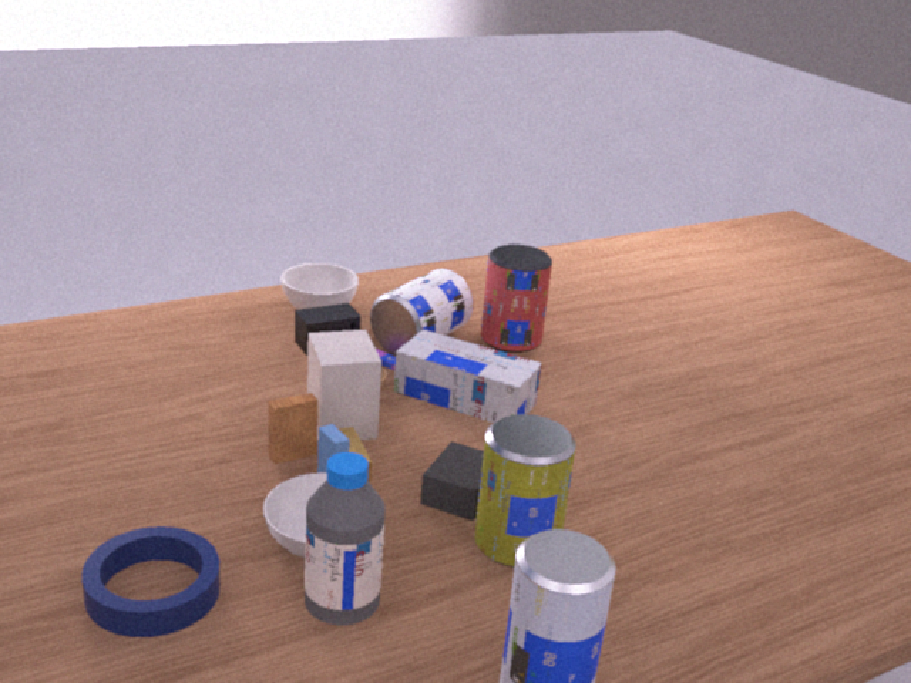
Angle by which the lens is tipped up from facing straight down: 63 deg
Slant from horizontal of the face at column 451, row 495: 90 deg
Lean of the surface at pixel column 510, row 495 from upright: 0 deg
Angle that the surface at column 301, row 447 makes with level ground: 90 deg
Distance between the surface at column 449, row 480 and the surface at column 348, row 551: 0.18 m
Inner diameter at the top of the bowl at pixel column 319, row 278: 0.09 m
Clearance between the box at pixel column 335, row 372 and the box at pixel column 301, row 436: 0.01 m
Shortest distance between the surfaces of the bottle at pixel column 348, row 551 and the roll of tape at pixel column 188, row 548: 0.07 m
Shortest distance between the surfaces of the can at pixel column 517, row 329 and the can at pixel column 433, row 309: 0.01 m
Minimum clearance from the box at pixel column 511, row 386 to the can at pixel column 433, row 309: 0.01 m
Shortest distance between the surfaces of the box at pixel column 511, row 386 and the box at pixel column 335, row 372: 0.04 m
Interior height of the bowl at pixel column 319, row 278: 0.04 m
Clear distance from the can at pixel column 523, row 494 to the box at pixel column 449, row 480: 0.01 m
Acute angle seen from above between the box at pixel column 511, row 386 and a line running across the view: 25 deg
